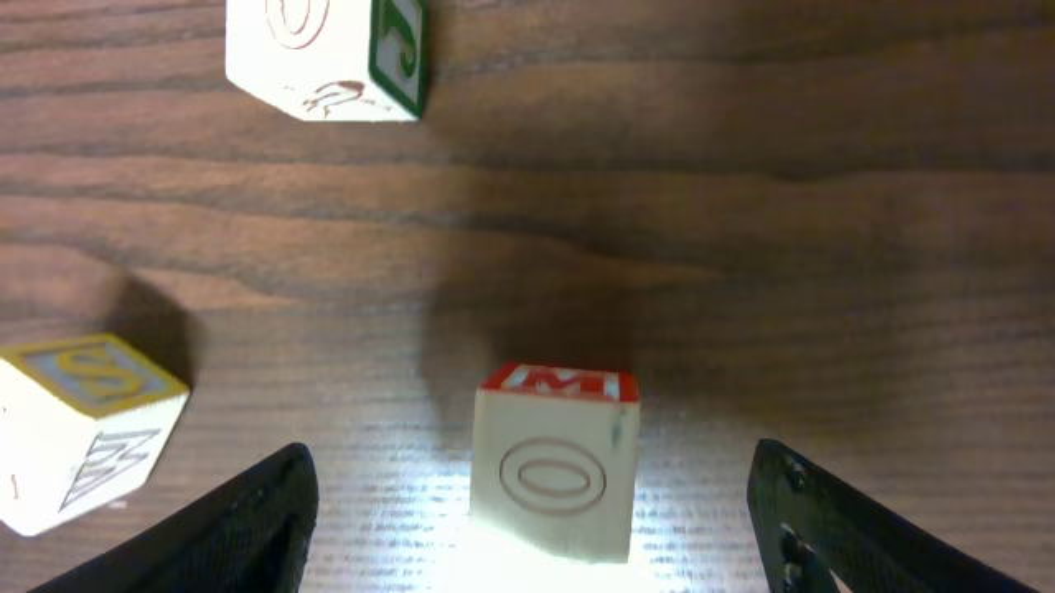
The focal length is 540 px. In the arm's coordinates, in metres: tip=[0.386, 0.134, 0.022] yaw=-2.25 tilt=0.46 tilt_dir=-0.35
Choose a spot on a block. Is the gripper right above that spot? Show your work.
Block: at (93, 402)
Spot straight below the gripper: (523, 485)
Error right in the picture ≈ -0.098 m
Error up in the picture ≈ 0.010 m
Picture right, in the arm's axes = (cos(yaw), sin(yaw)) = (cos(-2.25), sin(-2.25)) = (-0.628, -0.778)
Picture up, in the arm's axes = (-sin(yaw), cos(yaw)) = (0.778, -0.628)
Move = error right × picture right + error up × picture up = -0.098 × (-0.628, -0.778) + 0.010 × (0.778, -0.628) = (0.069, 0.070) m
New position = tip + move = (0.386, 0.134) + (0.069, 0.070) = (0.455, 0.204) m
Length of the move = √(0.069² + 0.070²) = 0.098 m
Lined up (within 0.02 m)? 0.098 ≥ 0.02, so no
